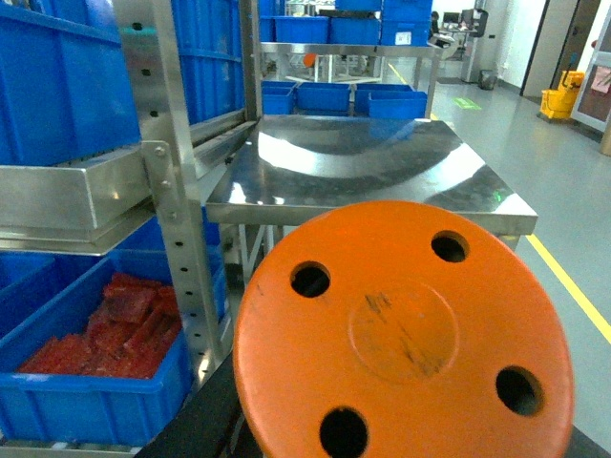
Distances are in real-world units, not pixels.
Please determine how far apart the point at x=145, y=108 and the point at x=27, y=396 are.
approximately 56.0 centimetres
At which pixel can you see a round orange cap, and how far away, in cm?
x=401, y=334, 7.4 centimetres
